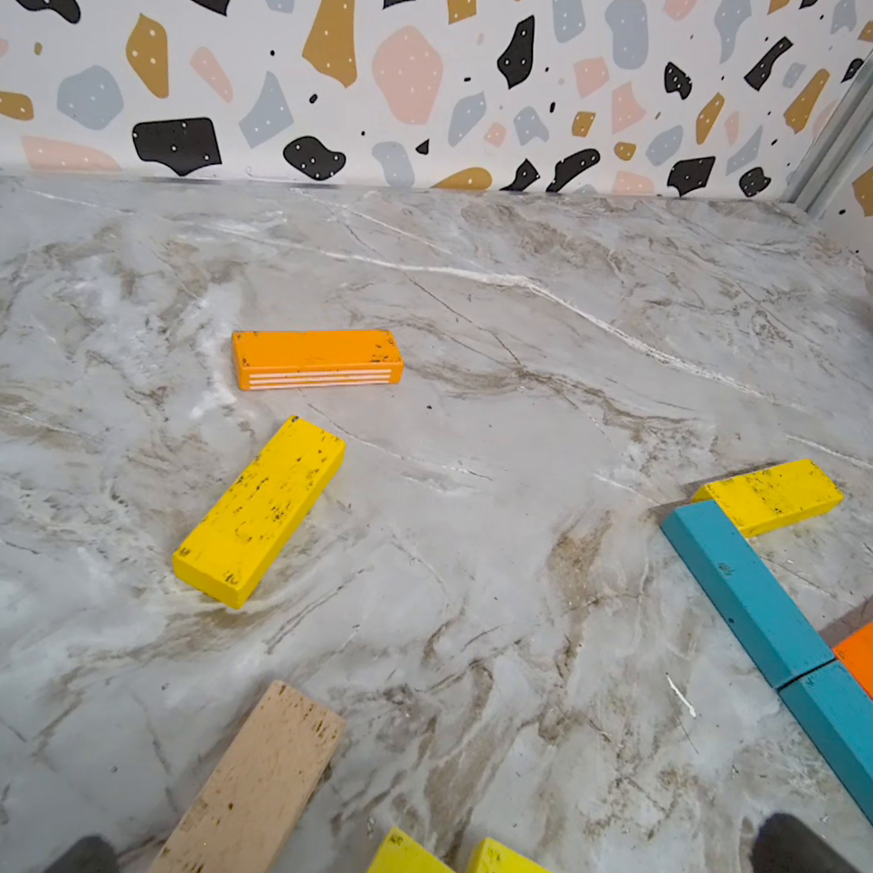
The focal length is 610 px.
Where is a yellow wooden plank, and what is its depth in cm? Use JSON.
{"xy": [228, 550], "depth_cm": 23.6}
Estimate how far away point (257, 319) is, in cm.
34.1
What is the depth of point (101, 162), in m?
0.416
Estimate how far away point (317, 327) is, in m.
0.348
